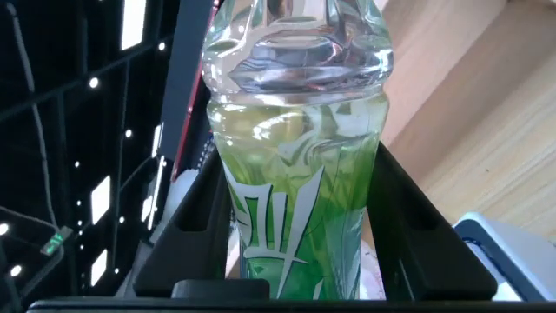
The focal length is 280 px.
Query: Which object lies further away from the lens, pixel (499, 236) or pixel (437, 82)?
[1] pixel (437, 82)
[2] pixel (499, 236)
Result: 1
Query: Which object lies further away from the lens, pixel (395, 94) or pixel (486, 29)?
[1] pixel (486, 29)
[2] pixel (395, 94)
Result: 2
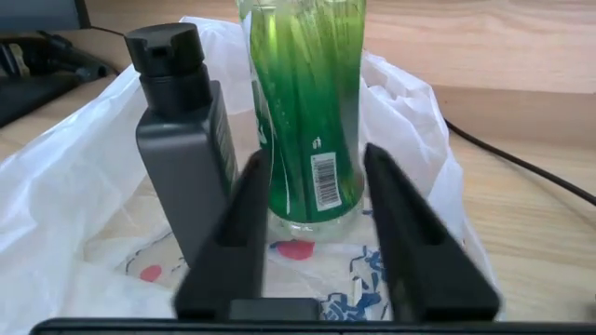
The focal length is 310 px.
Query: Which object lies further away from the lens, the grey bottle at (182, 140) or pixel (236, 90)?
[1] pixel (236, 90)
[2] the grey bottle at (182, 140)
Result: 1
Query: Which object lies further away from the lens, pixel (52, 69) or the green bottle at (312, 111)?
[1] the green bottle at (312, 111)
[2] pixel (52, 69)
Result: 2
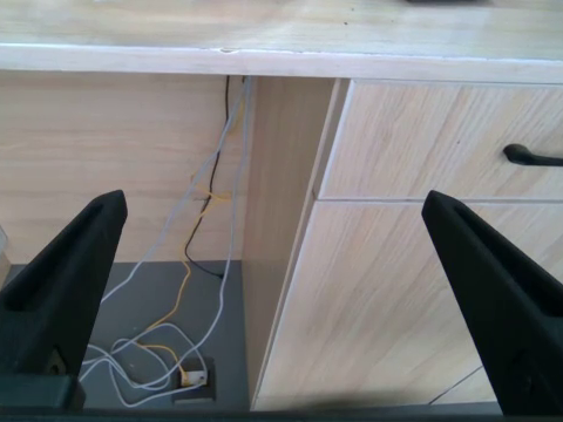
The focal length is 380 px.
Query: Which object lies further away from the lens, the cabinet at (109, 152) or pixel (494, 130)?
[1] the cabinet at (109, 152)
[2] pixel (494, 130)
Result: 1
Query: Which object lies further away from the lens, pixel (400, 58) or pixel (218, 312)?
[1] pixel (400, 58)
[2] pixel (218, 312)
Result: 2
